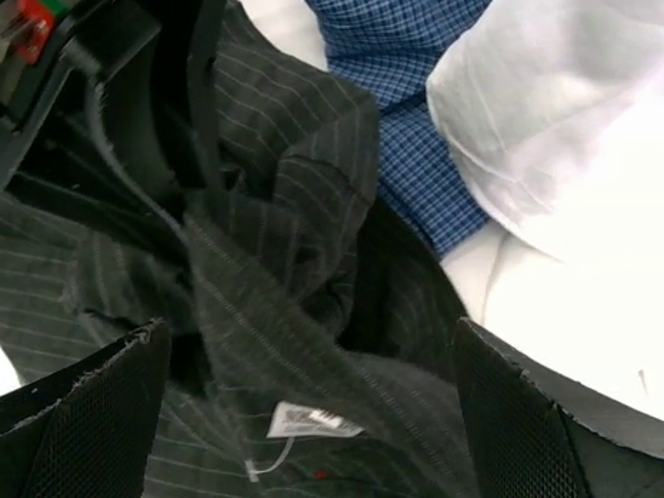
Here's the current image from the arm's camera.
### what is distance of the point at (621, 425) to the camera
Reply in plain English.
The point at (621, 425) sits 8.4 cm from the camera.

### Which is nearer to us in this shot, the point at (503, 425) or the shirt at (282, 296)? Reply in plain English.
Of the two, the point at (503, 425) and the shirt at (282, 296), the one nearest the camera is the point at (503, 425).

### I'd like to know which is nearer the camera: the point at (579, 473) or the point at (246, 130). Reply in plain English.
Comparing the point at (579, 473) and the point at (246, 130), the smaller distance from the camera belongs to the point at (579, 473).

### ok so the point at (391, 62) and the point at (631, 417), which one is further away from the camera in this shot
Reply in plain English.
Comparing the point at (631, 417) and the point at (391, 62), the more distant object is the point at (391, 62).

### Would you say the point at (316, 163) sits under 65 cm away from the camera? Yes or no?
yes

